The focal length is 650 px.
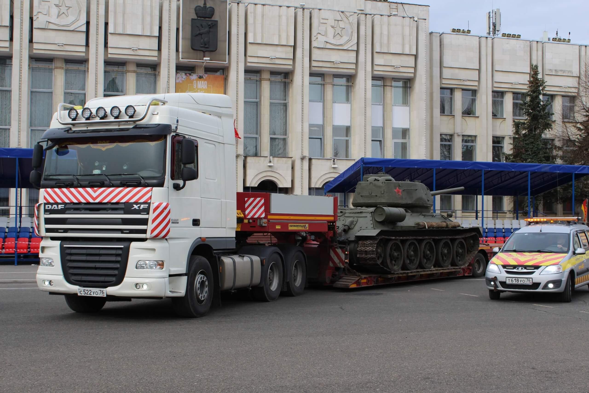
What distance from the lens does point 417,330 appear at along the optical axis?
31.2 ft

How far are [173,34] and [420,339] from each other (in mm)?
28451

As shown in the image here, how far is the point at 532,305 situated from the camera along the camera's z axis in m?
12.8

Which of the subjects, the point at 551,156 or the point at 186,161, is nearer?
the point at 186,161

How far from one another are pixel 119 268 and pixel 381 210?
28.4 ft

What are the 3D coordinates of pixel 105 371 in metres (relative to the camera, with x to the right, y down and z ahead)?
(-1.96, 1.81, 6.75)

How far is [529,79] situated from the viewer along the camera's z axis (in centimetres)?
4275

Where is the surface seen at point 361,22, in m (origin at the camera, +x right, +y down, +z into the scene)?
(3.78, -9.80, 36.78)

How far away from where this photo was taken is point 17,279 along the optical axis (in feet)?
56.3

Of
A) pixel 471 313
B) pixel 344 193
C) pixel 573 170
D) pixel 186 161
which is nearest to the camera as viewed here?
pixel 186 161

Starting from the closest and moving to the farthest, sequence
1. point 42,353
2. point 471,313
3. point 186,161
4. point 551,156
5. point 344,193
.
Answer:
point 42,353 < point 186,161 < point 471,313 < point 344,193 < point 551,156

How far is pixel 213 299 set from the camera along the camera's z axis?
1144 cm

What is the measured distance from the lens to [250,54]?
3506 centimetres

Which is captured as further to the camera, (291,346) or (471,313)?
(471,313)

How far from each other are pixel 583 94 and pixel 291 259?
35.9 meters

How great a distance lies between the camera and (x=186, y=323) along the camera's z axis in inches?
392

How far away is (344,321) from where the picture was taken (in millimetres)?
10406

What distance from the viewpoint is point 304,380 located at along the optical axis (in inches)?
255

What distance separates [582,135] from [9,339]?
1463 inches

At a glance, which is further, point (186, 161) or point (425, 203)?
point (425, 203)

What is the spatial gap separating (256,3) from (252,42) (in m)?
2.37

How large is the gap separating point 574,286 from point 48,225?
10.4 m

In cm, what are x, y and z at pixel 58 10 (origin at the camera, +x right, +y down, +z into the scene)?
(-1184, -935, 3266)
